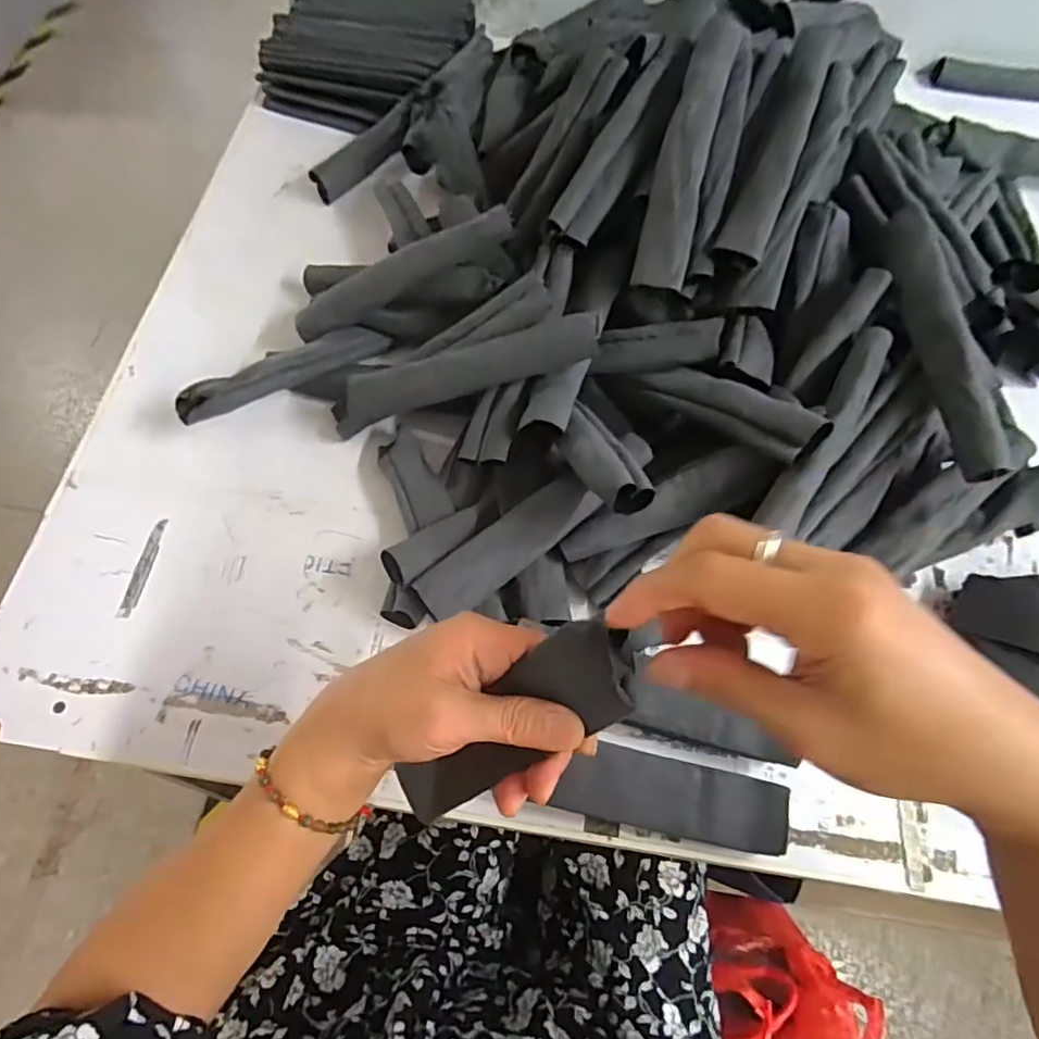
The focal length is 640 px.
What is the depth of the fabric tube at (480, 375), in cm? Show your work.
Endpoints: (336, 412), (597, 328)
True size ≈ 19.8 cm
Size in pixels = √((597 − 336)² + (412 − 328)²) = 274 px
Distance from the camera = focal length × true size ÷ size in pixels = 640 × 19.8 ÷ 274 = 46.2 cm
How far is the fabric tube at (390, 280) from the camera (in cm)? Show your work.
Endpoints: (295, 326), (511, 224)
True size ≈ 18.8 cm
Size in pixels = √((511 − 295)² + (326 − 224)²) = 239 px
Distance from the camera = focal length × true size ÷ size in pixels = 640 × 18.8 ÷ 239 = 50.3 cm
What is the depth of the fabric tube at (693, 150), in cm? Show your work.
Endpoints: (723, 13), (652, 288)
True size ≈ 19.6 cm
Size in pixels = √((723 − 652)² + (288 − 13)²) = 284 px
Distance from the camera = focal length × true size ÷ size in pixels = 640 × 19.6 ÷ 284 = 44.2 cm
